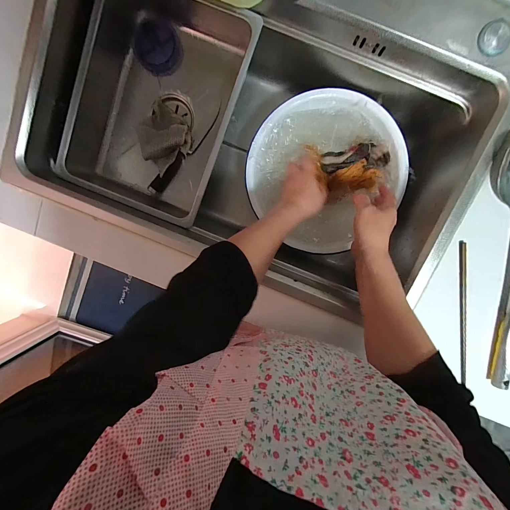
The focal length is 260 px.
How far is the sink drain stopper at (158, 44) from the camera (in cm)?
49.7
